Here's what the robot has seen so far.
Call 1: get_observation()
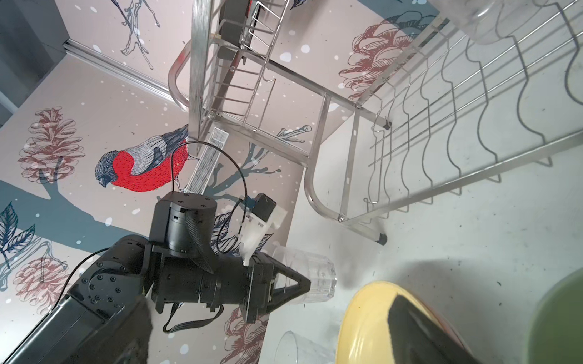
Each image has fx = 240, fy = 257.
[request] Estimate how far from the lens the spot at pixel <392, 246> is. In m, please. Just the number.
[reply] 0.388
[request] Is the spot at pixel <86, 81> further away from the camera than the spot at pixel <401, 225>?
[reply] yep
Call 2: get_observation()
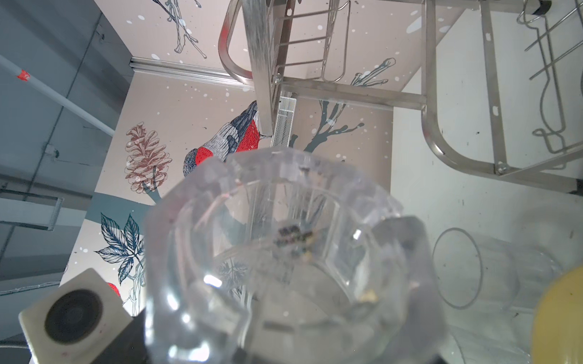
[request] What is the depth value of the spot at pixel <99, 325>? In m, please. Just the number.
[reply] 0.119
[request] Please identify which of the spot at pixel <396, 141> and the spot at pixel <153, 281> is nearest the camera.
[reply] spot at pixel <153, 281>
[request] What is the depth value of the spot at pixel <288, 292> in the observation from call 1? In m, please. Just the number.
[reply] 0.346
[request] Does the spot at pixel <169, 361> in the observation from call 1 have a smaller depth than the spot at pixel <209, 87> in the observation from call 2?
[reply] yep
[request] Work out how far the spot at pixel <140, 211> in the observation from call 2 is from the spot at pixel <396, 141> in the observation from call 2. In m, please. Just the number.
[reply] 0.822
